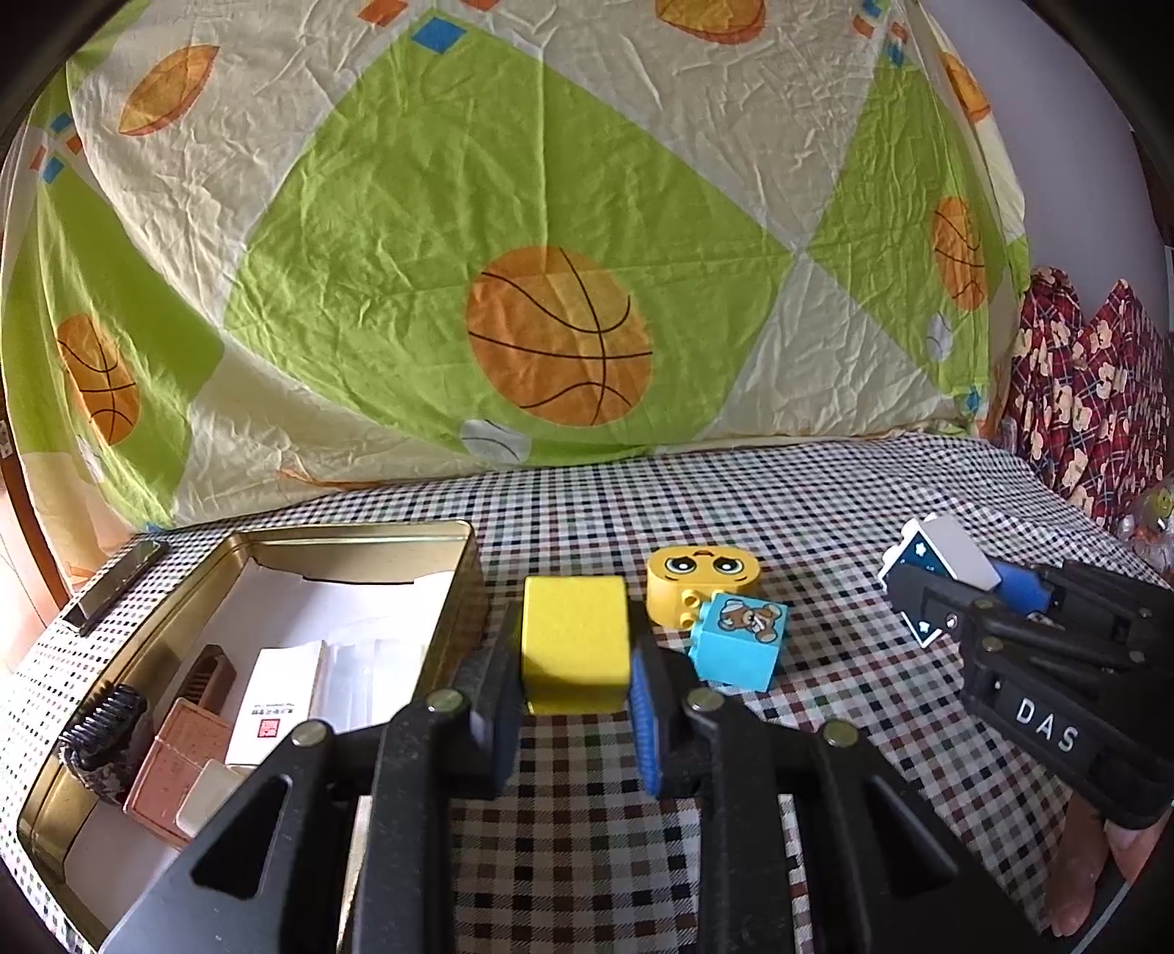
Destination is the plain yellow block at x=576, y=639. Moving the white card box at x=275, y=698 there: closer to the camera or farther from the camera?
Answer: Closer
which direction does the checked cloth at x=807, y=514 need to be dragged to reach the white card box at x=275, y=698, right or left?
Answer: Left
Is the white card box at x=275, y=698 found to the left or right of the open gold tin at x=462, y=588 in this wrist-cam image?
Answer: Left
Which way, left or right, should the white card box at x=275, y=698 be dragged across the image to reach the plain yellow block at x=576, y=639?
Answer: Right
